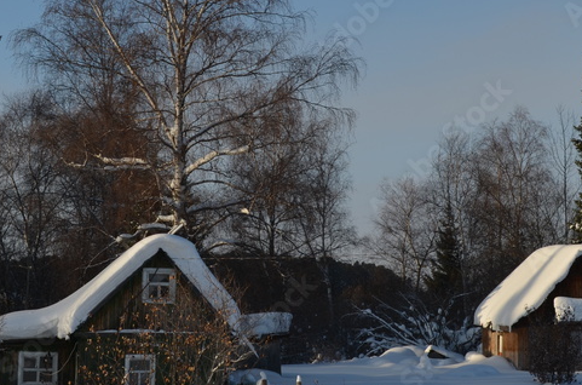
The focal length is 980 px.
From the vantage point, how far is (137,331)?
2485 centimetres

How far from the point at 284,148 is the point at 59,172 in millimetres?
14764

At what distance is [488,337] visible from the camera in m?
38.2

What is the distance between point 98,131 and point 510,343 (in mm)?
17976

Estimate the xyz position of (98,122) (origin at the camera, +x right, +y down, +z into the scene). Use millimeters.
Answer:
(-4881, -1765, 24957)

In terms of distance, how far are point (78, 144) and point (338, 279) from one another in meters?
29.0

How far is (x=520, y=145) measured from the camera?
177 feet

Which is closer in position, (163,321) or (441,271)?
(163,321)

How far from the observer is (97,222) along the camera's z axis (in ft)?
95.2

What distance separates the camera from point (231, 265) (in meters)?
34.0

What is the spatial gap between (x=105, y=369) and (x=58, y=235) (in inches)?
506

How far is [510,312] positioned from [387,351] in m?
6.28

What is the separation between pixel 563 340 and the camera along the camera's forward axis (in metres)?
27.9

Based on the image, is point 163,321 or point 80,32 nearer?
point 163,321

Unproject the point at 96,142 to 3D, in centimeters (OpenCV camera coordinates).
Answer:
(-495, -128, 2502)

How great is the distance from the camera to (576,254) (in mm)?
34393

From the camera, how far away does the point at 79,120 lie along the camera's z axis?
2529 centimetres

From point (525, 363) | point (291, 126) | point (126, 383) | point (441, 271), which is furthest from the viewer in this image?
point (441, 271)

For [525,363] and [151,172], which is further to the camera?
[525,363]

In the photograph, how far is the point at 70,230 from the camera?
28.6 metres

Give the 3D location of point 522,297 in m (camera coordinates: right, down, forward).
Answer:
(8.10, 3.67, 34.34)

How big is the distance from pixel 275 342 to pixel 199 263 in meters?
5.79

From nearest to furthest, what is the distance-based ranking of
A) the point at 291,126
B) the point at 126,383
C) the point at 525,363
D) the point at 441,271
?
the point at 126,383 → the point at 291,126 → the point at 525,363 → the point at 441,271
